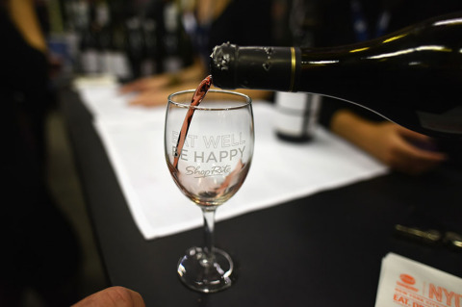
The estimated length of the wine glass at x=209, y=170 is 17 centimetres.
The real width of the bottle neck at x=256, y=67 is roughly 3 centimetres.
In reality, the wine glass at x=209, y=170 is 7 centimetres wide.
